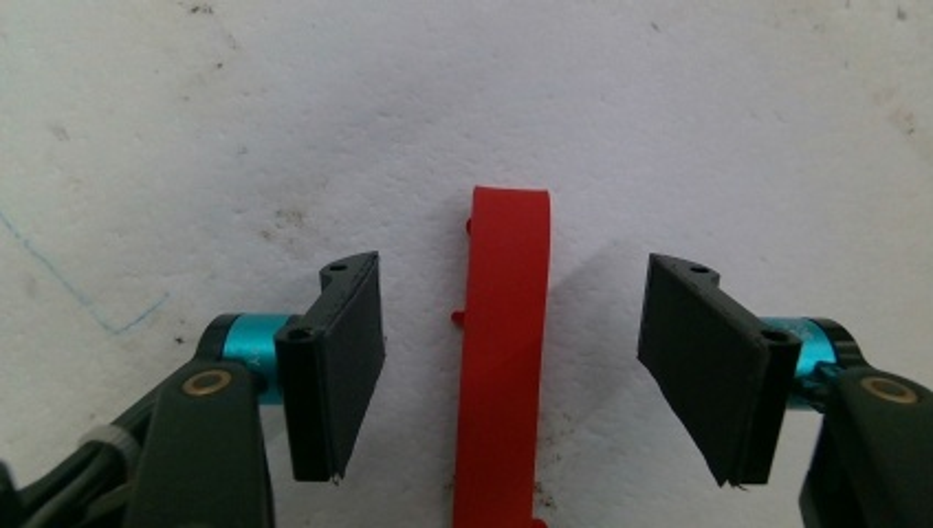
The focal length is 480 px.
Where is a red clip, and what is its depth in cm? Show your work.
Location: (505, 353)
Endpoints: (462, 357), (539, 358)
Span in the image = √((539 − 462)² + (358 − 357)²) = 77 px
Real span ≈ 1.6 cm
Depth = focal length × real span ÷ span in the image = 480 × 1.6 ÷ 77 = 10.0 cm
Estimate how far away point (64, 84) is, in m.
0.102
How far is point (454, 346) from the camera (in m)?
0.106
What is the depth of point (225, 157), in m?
0.104
